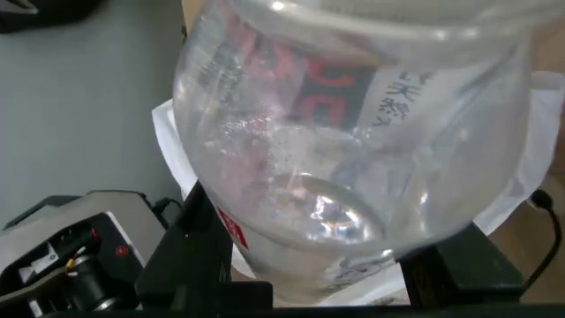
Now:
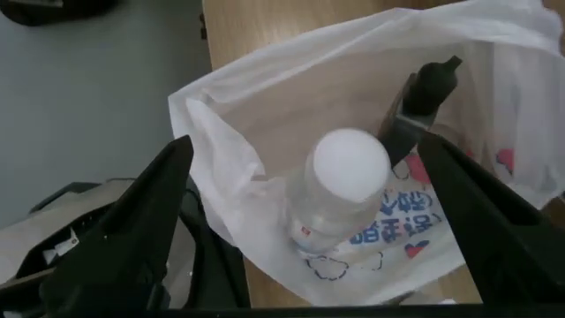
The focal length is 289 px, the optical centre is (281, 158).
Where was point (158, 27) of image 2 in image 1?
[139, 35]
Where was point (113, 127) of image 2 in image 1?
[93, 137]
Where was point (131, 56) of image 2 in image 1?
[112, 65]
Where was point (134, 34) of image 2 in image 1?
[114, 42]
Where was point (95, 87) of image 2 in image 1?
[74, 96]
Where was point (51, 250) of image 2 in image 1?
[27, 267]
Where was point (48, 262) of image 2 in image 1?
[25, 280]
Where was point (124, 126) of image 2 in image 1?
[104, 136]
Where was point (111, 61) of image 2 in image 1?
[90, 69]
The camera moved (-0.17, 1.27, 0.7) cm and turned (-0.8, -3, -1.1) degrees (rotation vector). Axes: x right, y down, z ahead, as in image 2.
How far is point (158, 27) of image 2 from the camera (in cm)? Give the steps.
Match in image 1: (139, 35)
Lens distortion: small
Corrected for the turn = (139, 35) rotated by (0.8, 3, 1.1) degrees = (159, 31)
Shift in y = 31 - 27 = 4 px, too small to triangulate
Depth ≈ 122.6 cm
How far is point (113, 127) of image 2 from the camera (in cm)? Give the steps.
Match in image 1: (93, 137)
Lens distortion: small
Corrected for the turn = (93, 137) rotated by (0.8, 3, 1.1) degrees = (114, 130)
Shift in y = 130 - 127 = 3 px, too small to triangulate
Depth ≈ 105.2 cm
